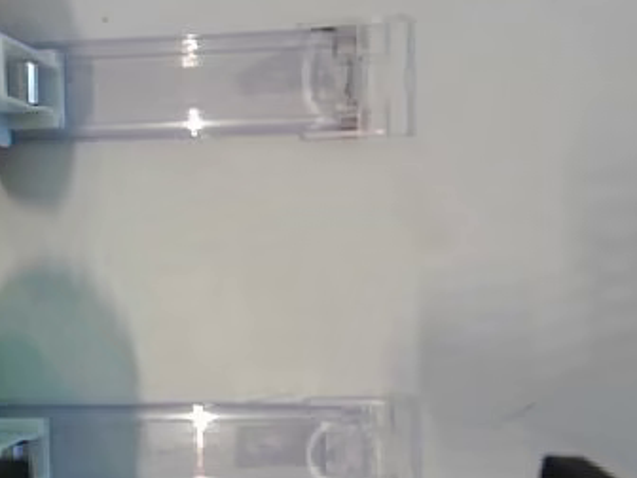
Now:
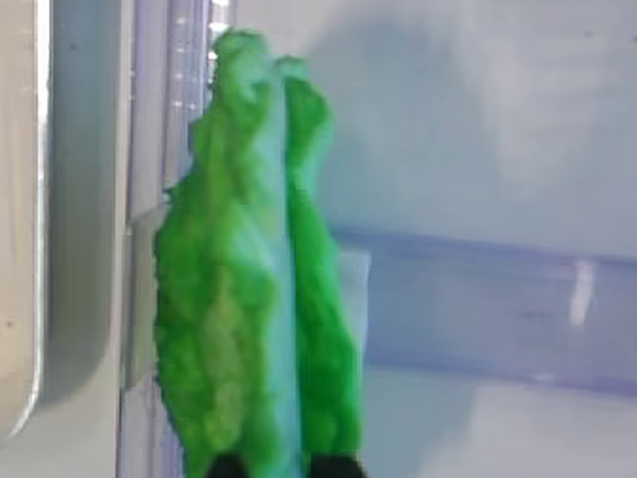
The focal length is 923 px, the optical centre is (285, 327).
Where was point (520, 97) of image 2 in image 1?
[128, 308]
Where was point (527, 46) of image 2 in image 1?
[127, 277]
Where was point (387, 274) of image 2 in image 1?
[63, 432]
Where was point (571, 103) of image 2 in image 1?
[159, 309]
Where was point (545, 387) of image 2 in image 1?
out of view
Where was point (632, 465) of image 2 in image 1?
out of view
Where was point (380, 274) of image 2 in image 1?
[58, 432]
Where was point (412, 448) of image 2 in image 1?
out of view
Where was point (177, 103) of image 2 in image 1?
out of view
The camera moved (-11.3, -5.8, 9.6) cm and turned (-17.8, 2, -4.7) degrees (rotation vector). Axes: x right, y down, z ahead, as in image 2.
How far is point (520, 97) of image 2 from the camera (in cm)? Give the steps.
In image 1: (128, 308)
Lens distortion: small
Corrected for the turn = (128, 308) rotated by (17.8, -2, 4.7) degrees = (99, -7)
Shift in x = 99 - 520 = -421 px
Pixels from centre = 99 - 285 = -186 px
Depth = (focal length * move right - pixels from centre * move ahead) / shift = (923 * (-11.3) - (-186) * 9.6) / (-421) = (-10429.9 - (-1785.6)) / (-421) = -8644.3 / (-421) = 20.5 cm
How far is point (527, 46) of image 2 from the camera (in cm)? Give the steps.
In image 1: (127, 277)
Lens distortion: small
Corrected for the turn = (127, 277) rotated by (17.8, -2, 4.7) degrees = (98, -42)
Shift in x = 98 - 527 = -429 px
Pixels from centre = 98 - 285 = -187 px
Depth = (focal length * move right - pixels from centre * move ahead) / shift = (923 * (-11.3) - (-187) * 9.6) / (-429) = (-10429.9 - (-1795.2)) / (-429) = -8634.7 / (-429) = 20.1 cm
